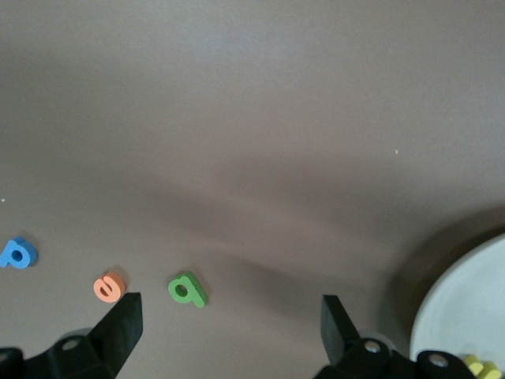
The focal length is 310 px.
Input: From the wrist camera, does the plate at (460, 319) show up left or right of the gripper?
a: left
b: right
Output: b
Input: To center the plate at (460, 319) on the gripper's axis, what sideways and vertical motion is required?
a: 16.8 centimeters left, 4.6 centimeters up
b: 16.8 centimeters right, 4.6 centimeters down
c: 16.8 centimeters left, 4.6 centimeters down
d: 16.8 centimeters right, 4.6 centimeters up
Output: b
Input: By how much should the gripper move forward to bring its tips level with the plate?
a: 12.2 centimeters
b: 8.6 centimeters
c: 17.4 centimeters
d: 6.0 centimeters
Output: d
